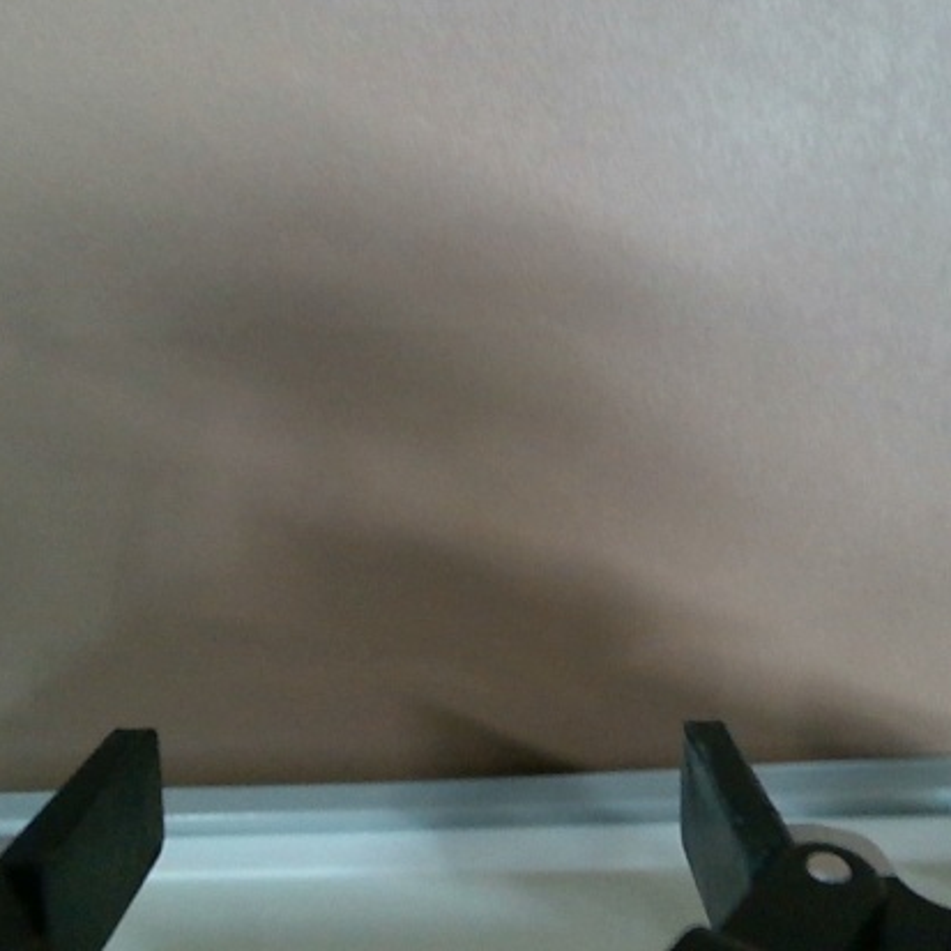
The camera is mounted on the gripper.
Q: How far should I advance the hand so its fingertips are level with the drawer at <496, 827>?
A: About 2.3 centimetres along the axis.
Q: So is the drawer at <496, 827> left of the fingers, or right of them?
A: That's right.
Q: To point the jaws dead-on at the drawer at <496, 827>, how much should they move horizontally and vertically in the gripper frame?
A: Shift 1.3 centimetres right and 3.0 centimetres down.
